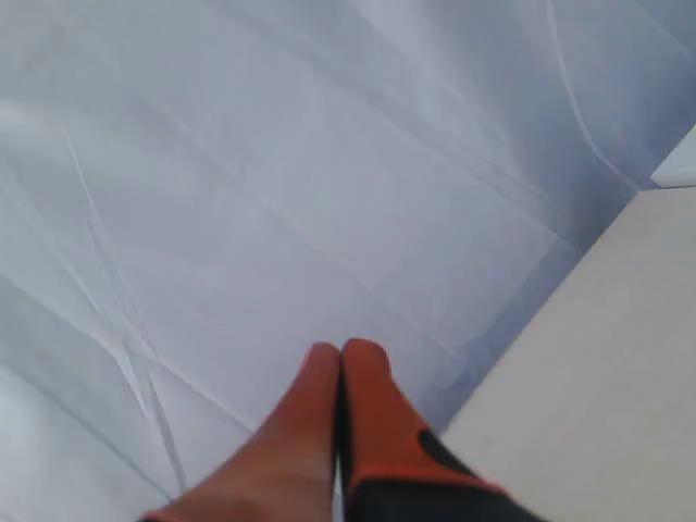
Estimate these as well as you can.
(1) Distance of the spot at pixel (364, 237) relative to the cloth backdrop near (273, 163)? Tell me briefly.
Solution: Best guess: 15.8 cm.
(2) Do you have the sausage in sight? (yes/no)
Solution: no
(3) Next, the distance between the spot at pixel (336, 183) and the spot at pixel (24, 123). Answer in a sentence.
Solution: The distance is about 40.5 cm.
